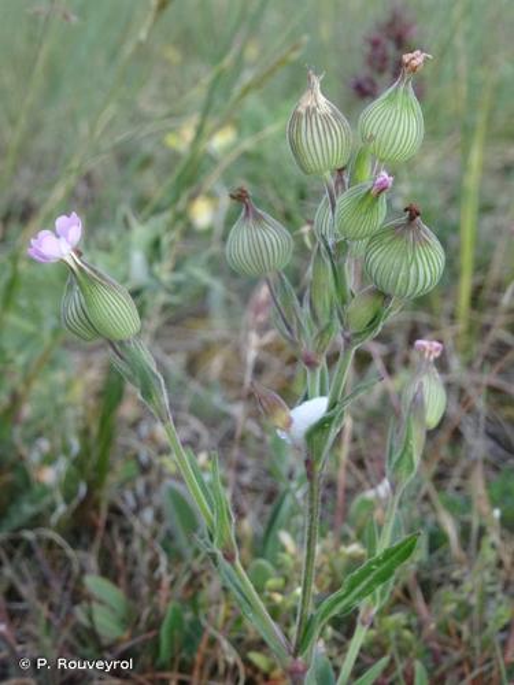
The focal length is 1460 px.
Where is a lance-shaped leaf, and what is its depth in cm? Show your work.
Pixel: (358, 587)
Endpoints: (300, 648), (417, 534)
Apparent span = sqrt((417 - 300)^2 + (648 - 534)^2) = 163 px
Physical span ≈ 2.5 cm
Depth = focal length * physical span / apparent span = 1460 * 2.5 / 163 = 22.4 cm
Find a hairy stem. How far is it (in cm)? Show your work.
Pixel: (236, 565)
Endpoints: (165, 425), (285, 663)
Apparent span = sqrt((285 - 165)^2 + (663 - 425)^2) = 267 px
Physical span ≈ 4.1 cm
Depth = focal length * physical span / apparent span = 1460 * 4.1 / 267 = 22.4 cm
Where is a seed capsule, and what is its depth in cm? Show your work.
Pixel: (395, 117)
Endpoints: (383, 160), (415, 51)
Apparent span = sqrt((415 - 383)^2 + (160 - 51)^2) = 114 px
Physical span ≈ 1.7 cm
Depth = focal length * physical span / apparent span = 1460 * 1.7 / 114 = 21.8 cm
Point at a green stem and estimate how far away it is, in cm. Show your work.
Pixel: (314, 500)
Endpoints: (295, 654), (350, 347)
Apparent span = sqrt((350 - 295)^2 + (654 - 347)^2) = 312 px
Physical span ≈ 4.8 cm
Depth = focal length * physical span / apparent span = 1460 * 4.8 / 312 = 22.5 cm
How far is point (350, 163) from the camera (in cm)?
22.8
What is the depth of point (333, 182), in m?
0.231
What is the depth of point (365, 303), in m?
0.221
